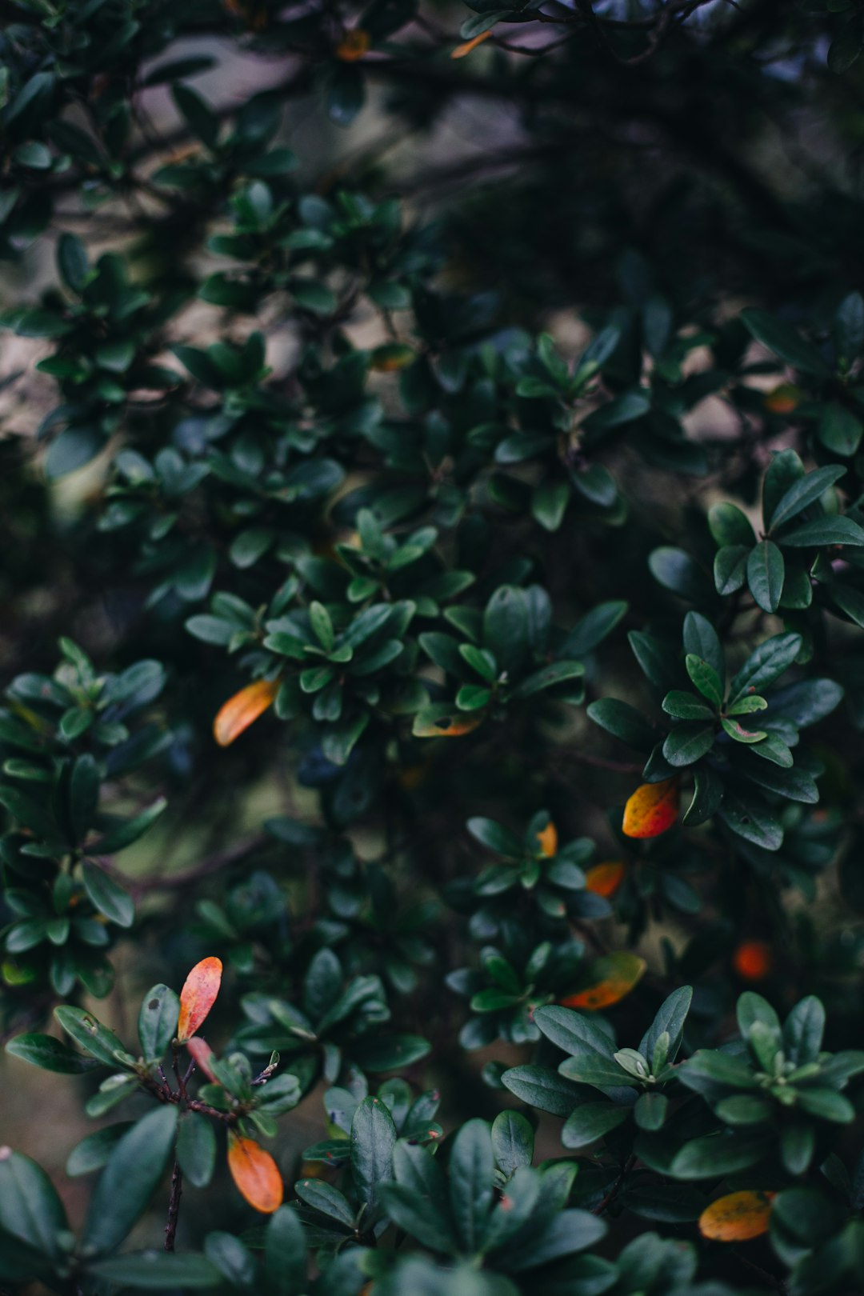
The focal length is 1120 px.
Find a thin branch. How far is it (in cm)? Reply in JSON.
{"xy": [174, 1207], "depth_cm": 36.2}
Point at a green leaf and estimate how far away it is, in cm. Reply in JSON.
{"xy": [130, 1180], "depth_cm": 31.4}
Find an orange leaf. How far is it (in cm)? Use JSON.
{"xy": [198, 997], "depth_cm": 37.9}
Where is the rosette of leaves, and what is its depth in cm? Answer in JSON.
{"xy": [728, 729], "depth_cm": 39.4}
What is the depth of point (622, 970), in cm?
44.1
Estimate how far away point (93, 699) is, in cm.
48.0
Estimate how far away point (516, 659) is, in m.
0.454
